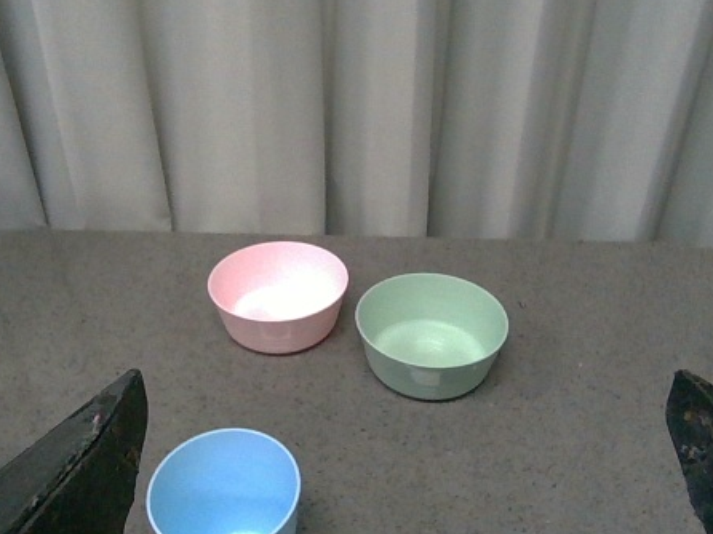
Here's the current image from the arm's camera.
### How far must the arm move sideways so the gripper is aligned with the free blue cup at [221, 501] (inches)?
From here, 3.1 in to the left.

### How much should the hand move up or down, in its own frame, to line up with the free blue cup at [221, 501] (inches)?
Shift 9.7 in down to line up.

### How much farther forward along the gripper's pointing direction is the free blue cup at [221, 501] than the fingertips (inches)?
Roughly 6.7 in ahead of the tips.

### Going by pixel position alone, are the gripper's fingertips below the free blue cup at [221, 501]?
No.

